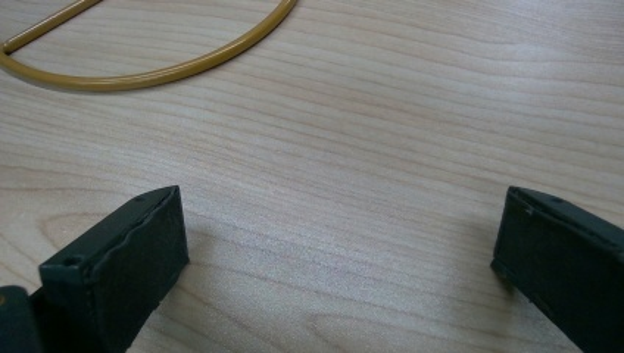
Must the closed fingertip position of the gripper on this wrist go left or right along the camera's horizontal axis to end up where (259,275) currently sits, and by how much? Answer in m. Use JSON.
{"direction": "left", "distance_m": 0.026}

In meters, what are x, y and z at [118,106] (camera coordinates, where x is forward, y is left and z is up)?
(0.138, 0.083, 0.031)

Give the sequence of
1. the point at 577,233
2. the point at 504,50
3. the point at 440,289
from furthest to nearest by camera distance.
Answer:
the point at 504,50
the point at 440,289
the point at 577,233

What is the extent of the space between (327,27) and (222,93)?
6.2 centimetres

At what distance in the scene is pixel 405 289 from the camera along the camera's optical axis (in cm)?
10.0

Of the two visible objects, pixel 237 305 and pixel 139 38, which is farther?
pixel 139 38

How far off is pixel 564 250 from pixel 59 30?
0.748 feet

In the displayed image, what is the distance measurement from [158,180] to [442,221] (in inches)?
4.15

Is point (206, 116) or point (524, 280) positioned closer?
point (524, 280)

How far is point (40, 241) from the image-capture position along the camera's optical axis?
10.9cm

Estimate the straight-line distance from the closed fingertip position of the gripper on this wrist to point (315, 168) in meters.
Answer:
0.016

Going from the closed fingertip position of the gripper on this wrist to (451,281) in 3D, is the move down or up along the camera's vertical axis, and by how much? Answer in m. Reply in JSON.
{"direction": "down", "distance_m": 0.025}

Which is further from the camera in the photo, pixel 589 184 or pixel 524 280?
pixel 589 184

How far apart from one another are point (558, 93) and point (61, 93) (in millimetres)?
217

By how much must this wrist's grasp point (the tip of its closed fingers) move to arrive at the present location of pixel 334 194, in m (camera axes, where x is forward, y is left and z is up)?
(0.004, 0.000, 0.002)

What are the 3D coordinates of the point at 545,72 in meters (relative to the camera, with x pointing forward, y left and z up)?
(0.139, -0.103, 0.046)

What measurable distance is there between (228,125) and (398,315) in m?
0.094

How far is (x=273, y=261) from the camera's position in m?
0.106

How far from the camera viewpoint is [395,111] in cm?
13.2

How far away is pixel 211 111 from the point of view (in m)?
0.136

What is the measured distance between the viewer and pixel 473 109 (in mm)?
131

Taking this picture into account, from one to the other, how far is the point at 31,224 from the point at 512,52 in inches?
8.22

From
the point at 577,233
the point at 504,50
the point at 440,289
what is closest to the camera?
the point at 577,233

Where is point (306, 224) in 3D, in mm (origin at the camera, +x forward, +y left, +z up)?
(111, 1, -16)

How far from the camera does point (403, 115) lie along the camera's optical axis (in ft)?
0.430

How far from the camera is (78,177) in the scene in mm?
123

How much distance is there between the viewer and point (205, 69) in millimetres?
144
